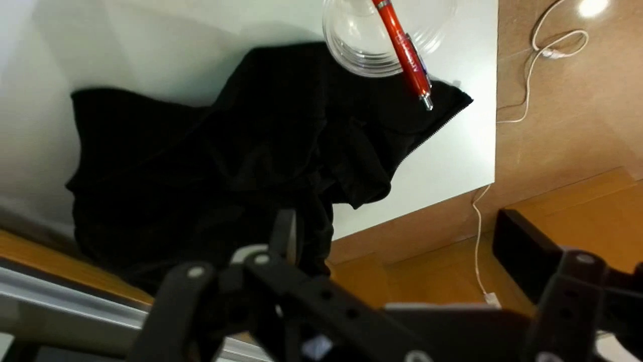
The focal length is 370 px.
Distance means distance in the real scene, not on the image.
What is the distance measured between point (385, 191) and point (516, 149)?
1941 millimetres

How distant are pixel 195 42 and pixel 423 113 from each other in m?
0.264

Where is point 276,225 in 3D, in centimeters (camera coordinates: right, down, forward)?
(-1.8, 1.7, 14.0)

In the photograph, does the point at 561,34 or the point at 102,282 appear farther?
the point at 561,34

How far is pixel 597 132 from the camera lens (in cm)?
209.4

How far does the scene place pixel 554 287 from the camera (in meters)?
0.094

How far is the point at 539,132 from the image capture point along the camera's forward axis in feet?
6.552

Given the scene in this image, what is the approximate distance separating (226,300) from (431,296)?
9.319 ft

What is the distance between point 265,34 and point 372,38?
10.2 cm

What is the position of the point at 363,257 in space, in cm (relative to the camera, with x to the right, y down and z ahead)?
(30.3, 58.6, 288.4)

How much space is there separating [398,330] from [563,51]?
1870mm

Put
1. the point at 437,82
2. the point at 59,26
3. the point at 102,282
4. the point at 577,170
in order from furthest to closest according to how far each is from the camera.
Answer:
the point at 577,170
the point at 102,282
the point at 437,82
the point at 59,26

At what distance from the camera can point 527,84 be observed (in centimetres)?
167.7

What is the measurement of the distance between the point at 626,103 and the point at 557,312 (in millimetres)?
2428

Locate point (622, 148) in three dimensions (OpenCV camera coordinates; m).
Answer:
(1.841, -0.209, 2.284)

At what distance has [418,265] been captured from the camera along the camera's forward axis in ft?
9.427

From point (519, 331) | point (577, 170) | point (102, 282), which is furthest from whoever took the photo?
point (577, 170)

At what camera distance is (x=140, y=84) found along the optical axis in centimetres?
35.0

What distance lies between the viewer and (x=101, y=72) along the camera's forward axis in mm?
333

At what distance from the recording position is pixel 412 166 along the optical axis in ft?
1.775

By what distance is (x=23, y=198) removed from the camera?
0.441 metres

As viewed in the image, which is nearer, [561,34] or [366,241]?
[561,34]

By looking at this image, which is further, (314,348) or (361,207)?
(361,207)
